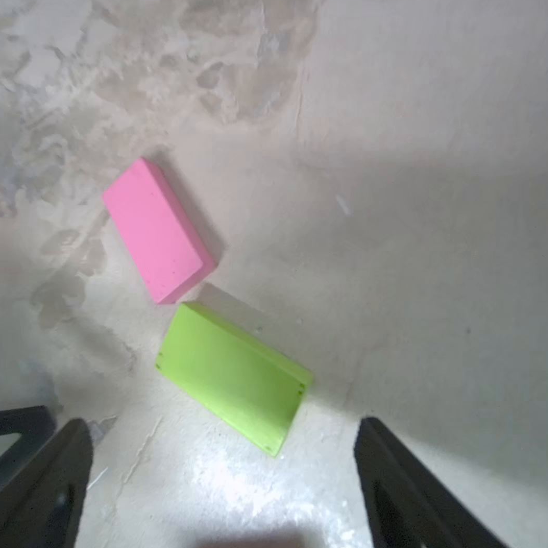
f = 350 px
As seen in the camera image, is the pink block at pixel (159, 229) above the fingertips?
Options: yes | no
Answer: yes
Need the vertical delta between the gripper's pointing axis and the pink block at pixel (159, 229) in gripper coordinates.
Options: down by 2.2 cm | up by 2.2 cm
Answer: up by 2.2 cm
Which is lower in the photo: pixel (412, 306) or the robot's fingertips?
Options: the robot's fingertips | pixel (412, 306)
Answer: the robot's fingertips
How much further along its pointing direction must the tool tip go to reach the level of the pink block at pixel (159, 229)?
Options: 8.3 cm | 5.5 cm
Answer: 8.3 cm
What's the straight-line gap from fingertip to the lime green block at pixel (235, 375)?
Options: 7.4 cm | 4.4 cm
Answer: 4.4 cm
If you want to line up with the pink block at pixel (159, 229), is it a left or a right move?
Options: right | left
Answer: left
